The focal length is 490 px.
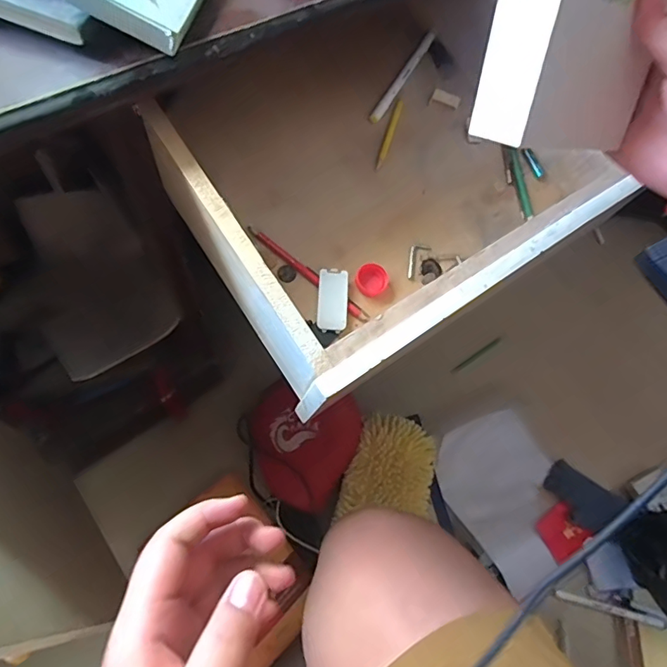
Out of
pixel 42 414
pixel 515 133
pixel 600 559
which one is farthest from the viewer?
pixel 600 559

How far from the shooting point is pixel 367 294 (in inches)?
19.05

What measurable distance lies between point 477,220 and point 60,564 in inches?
23.24

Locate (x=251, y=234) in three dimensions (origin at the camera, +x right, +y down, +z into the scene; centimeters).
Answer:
(-8.2, -9.9, 48.3)

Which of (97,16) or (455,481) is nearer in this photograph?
(97,16)

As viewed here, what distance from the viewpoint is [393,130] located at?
552 mm

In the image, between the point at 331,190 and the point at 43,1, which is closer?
the point at 43,1

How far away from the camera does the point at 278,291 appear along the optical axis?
367 millimetres

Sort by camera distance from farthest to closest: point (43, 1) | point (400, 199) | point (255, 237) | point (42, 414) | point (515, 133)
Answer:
point (42, 414)
point (400, 199)
point (255, 237)
point (43, 1)
point (515, 133)

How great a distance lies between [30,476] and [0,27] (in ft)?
1.578

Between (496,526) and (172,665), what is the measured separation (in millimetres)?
736

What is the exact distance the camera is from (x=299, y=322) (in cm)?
36.3

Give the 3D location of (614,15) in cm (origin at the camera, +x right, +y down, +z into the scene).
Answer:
(16.5, -18.7, 27.7)

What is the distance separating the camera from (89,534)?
670 millimetres

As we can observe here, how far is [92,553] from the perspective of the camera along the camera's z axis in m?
0.654

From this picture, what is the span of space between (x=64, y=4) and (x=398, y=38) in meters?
0.399

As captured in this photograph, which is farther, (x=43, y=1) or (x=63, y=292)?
(x=63, y=292)

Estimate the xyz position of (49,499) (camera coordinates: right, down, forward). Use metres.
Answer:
(-0.346, 0.201, 0.616)

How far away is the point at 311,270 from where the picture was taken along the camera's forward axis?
482 mm

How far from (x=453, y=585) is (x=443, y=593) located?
0.053 feet

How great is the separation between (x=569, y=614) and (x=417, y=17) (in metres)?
0.905

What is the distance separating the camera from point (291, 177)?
1.650 feet

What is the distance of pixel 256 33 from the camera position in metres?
0.376
